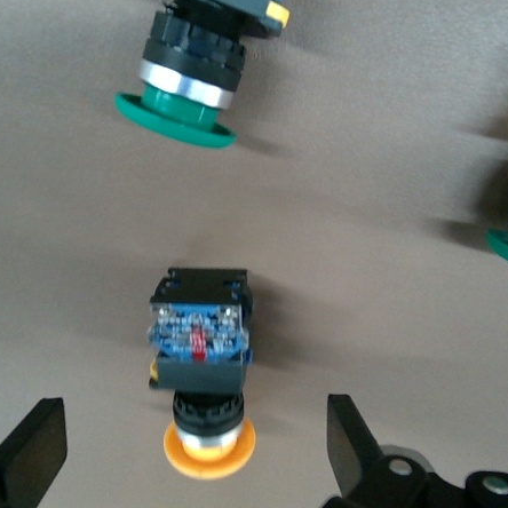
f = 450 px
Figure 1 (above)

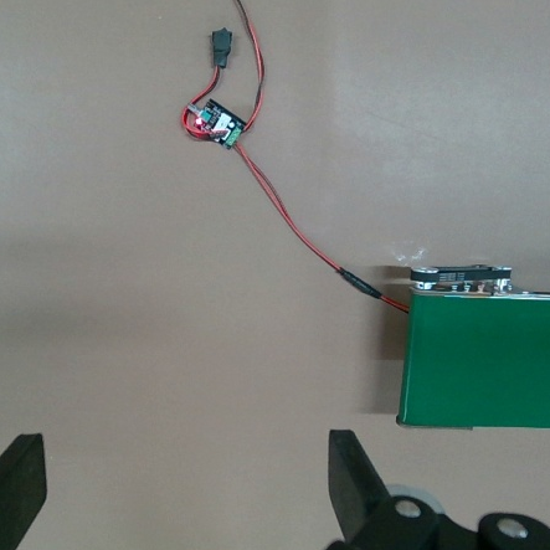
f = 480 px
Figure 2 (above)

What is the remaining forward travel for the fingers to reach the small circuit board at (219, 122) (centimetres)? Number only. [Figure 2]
38.4
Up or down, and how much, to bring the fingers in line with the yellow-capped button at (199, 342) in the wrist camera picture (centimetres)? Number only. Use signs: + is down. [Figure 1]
-2.5
